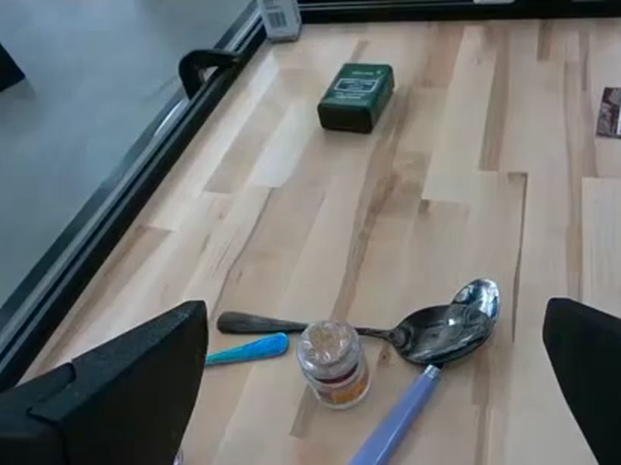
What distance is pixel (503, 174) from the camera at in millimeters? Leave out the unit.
429
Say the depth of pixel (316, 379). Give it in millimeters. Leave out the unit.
295
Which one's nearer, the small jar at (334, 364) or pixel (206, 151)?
small jar at (334, 364)
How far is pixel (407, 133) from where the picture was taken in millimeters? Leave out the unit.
493
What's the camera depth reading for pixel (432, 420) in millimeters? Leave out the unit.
304
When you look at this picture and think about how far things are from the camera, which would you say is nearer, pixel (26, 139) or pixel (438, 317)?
pixel (438, 317)
